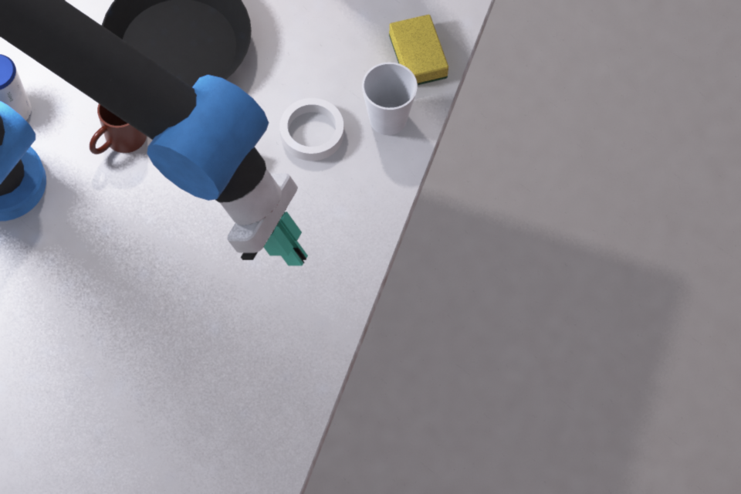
The cup seen at 389,94 is how far from the surface at 697,325? A rough figure will do. Answer: about 109 cm
What depth would a depth sensor at the camera report for the sponge seen at 419,49? A rough figure will do. Answer: about 231 cm
Looking at this photo, what's the depth of the cup seen at 389,94? A rough figure will do. Answer: about 228 cm
Tell me how far into the scene the surface at 697,325 sits, measured from the camera. A rough figure will do. Answer: about 304 cm
Which one is farther, camera-wise: the surface at 314,123 or the surface at 696,84? Answer: the surface at 696,84
Please estimate how far the surface at 696,84 lies from the sponge seen at 419,49. A rough figure will do. Answer: about 119 cm
Depth reading at the surface at 735,269? A rough figure will do. Answer: about 310 cm
